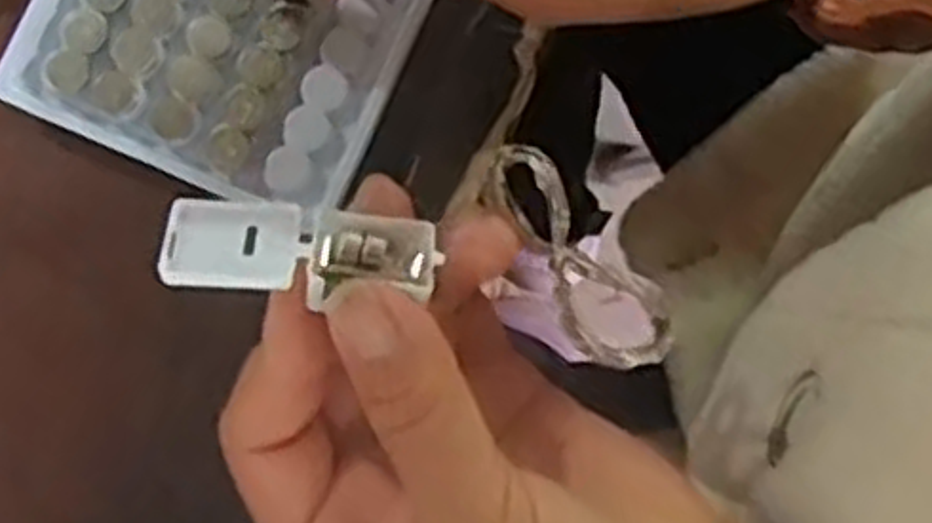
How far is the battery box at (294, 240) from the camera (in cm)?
25.1
